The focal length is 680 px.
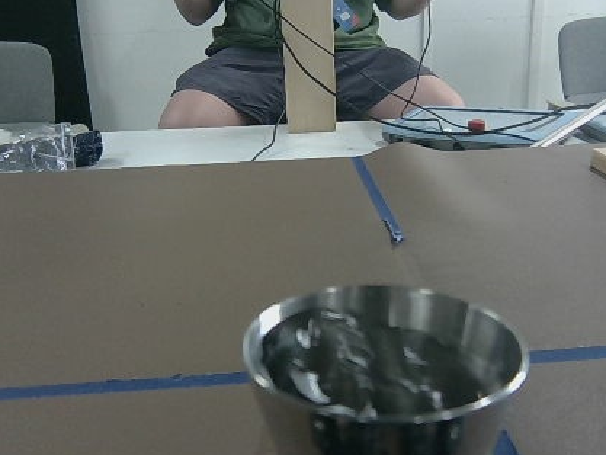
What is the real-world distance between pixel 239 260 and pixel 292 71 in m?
0.858

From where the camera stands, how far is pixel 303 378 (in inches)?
7.97

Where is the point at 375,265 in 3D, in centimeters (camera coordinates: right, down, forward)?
(4.7, 2.4, 43.6)

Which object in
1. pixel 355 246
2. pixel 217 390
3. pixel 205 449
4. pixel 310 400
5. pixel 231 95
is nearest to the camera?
pixel 310 400

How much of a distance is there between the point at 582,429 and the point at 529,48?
256.6 cm

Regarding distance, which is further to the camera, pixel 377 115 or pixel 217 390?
pixel 377 115

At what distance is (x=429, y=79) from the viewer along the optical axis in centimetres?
150.2

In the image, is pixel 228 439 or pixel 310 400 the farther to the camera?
pixel 228 439

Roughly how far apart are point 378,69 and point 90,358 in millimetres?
1300

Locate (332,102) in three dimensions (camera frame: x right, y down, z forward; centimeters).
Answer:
(5.5, -23.7, 127.5)

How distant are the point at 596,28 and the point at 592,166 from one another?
1.846 meters

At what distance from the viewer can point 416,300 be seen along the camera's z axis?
0.215 metres

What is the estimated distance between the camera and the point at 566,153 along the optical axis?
26.74 inches

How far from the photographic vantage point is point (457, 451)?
6.53 inches

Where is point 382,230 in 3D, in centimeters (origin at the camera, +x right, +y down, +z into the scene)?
(5.9, 0.2, 49.5)

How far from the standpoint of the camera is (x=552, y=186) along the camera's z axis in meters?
0.578

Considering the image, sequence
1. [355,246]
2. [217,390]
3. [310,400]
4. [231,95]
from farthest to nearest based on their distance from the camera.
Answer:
[231,95], [355,246], [217,390], [310,400]

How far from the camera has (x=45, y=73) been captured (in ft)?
6.904

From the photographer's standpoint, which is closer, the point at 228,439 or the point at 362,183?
the point at 228,439

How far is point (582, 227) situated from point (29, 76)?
77.54 inches

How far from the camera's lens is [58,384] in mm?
325

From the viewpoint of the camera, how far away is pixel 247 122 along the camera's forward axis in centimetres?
151.8

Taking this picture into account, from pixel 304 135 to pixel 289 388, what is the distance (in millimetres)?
1086
